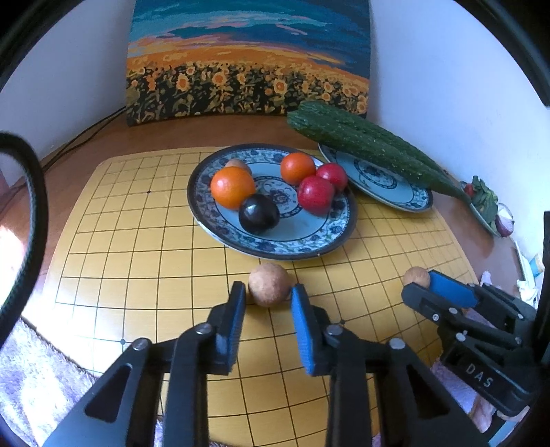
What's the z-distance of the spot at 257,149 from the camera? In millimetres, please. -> 220 mm
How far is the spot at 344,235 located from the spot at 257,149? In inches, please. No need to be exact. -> 5 in
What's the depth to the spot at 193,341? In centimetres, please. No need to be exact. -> 7 cm
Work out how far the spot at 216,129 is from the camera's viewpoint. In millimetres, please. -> 278 mm
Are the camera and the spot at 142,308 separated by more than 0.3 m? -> No
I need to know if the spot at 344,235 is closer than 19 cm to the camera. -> Yes
